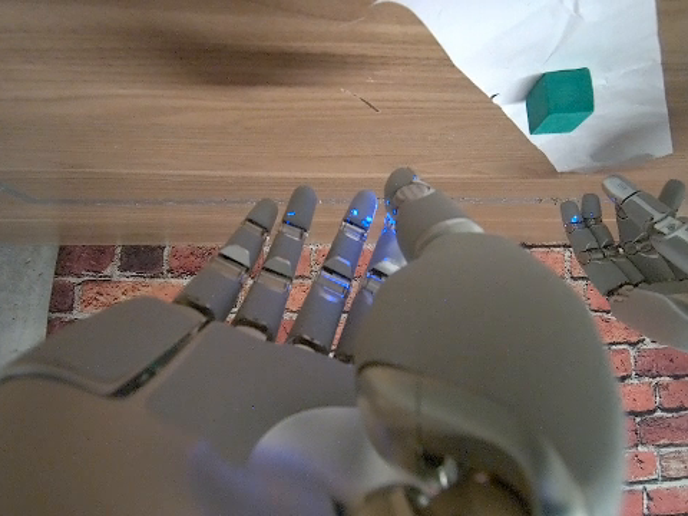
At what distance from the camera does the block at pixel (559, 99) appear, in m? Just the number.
0.209
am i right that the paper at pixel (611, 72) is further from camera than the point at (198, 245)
no
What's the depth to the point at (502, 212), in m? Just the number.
0.515
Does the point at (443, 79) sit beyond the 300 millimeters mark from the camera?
no
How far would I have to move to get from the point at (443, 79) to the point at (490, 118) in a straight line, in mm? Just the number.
68
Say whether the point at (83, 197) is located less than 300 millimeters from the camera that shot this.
no
